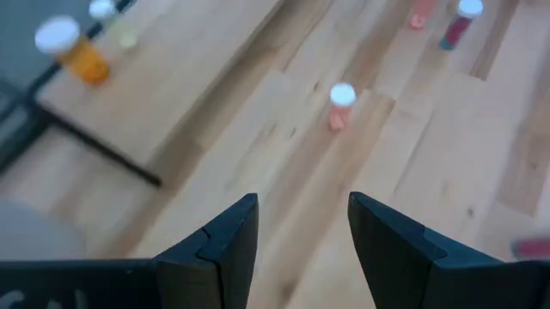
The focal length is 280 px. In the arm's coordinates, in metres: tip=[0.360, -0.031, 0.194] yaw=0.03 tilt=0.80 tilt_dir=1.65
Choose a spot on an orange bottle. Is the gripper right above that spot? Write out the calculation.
Orange bottle: pixel (73, 51)
Going straight down, the gripper lands at: (298, 258)
Offset right in the picture ≈ -0.252 m
Offset up in the picture ≈ 0.216 m
Picture right, in the arm's axes = (cos(yaw), sin(yaw)) = (cos(0.03), sin(0.03)) = (1.000, 0.030)
Picture up, in the arm's axes = (-sin(yaw), cos(yaw)) = (-0.030, 1.000)
Move = offset right × picture right + offset up × picture up = -0.252 × (1.000, 0.030) + 0.216 × (-0.030, 1.000) = (-0.258, 0.208) m
Target = tip + move = (0.360, -0.031) + (-0.258, 0.208) = (0.102, 0.177) m
Distance to move = √((-0.258)² + 0.208²) = 0.331 m
Lined up (within 0.02 m)? 0.331 ≥ 0.02, so no
